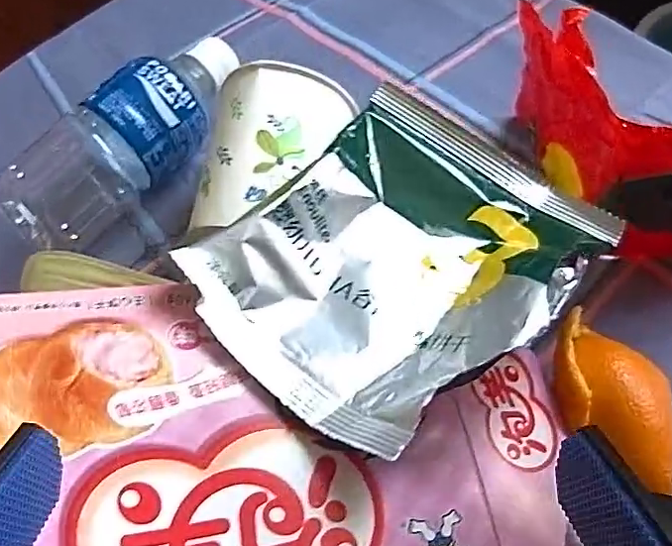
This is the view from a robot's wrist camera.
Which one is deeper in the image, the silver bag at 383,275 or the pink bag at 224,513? That would be the silver bag.
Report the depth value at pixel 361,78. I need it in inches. I'd estimate 13.9 in.
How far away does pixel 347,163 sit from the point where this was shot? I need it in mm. Estimated at 201 mm.
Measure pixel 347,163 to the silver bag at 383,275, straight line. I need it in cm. I'd say 4.1 cm.
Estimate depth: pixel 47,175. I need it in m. 0.272 m from the camera.
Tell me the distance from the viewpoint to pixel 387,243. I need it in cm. About 19.4 cm.
